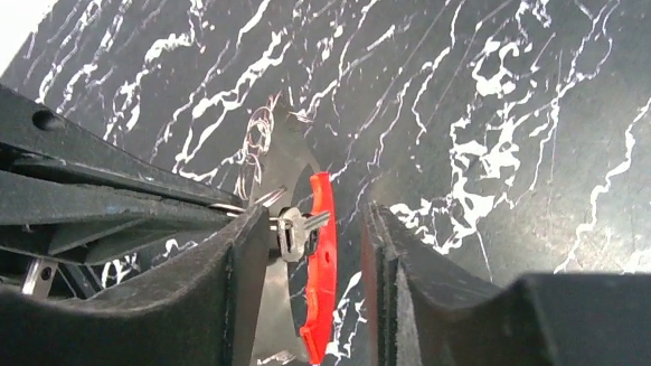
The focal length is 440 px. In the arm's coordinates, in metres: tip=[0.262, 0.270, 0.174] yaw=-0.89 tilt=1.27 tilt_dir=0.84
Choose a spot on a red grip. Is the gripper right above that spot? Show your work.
Red grip: pixel (317, 330)
Going straight down, the gripper lands at: (429, 262)
Gap right in the image ~ -0.039 m
Gap up in the image ~ -0.039 m
Image right, in the arm's axes = (cos(yaw), sin(yaw)) = (cos(-0.89), sin(-0.89)) = (0.629, -0.777)
Image up, in the arm's axes = (-sin(yaw), cos(yaw)) = (0.777, 0.629)
Move = gap right * image right + gap up * image up = -0.039 * (0.629, -0.777) + (-0.039) * (0.777, 0.629) = (-0.055, 0.006) m
Target = tip + move = (0.262, 0.270) + (-0.055, 0.006) = (0.207, 0.276) m
Distance to move = sqrt((-0.055)**2 + 0.006**2) = 0.055 m
Lined up (within 0.02 m)? 0.055 >= 0.02, so no
